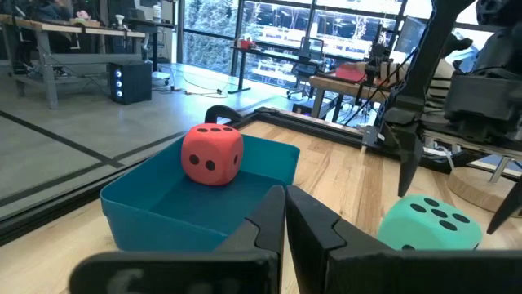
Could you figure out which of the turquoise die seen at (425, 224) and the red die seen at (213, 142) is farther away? It would be the red die.
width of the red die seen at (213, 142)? I'd say 9.6 cm.
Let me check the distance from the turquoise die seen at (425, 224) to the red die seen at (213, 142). approx 28.6 cm
